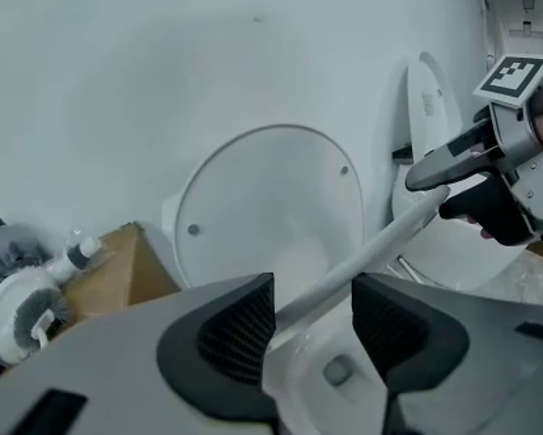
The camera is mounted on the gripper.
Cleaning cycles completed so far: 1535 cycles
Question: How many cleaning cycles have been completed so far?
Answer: 1535 cleaning cycles have been completed so far.

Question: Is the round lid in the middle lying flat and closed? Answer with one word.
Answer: No

Question: Give me the range from the camera to the lid at pixel (268,210). Report lengths in m. Return JSON.
Answer: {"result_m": 0.308}

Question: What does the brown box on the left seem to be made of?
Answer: Cardboard

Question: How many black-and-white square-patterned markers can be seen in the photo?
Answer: There is one black-and-white patterned marker.

Question: Find the depth of the plain white wall at pixel (157,39). Report lengths in m. Return JSON.
Answer: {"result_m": 0.286}

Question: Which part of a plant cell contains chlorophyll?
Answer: The chloroplasts

Question: Distance of the lid at pixel (268,210) relative to the plain white wall at pixel (157,39), in m? Return JSON.
Answer: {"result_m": 0.410}

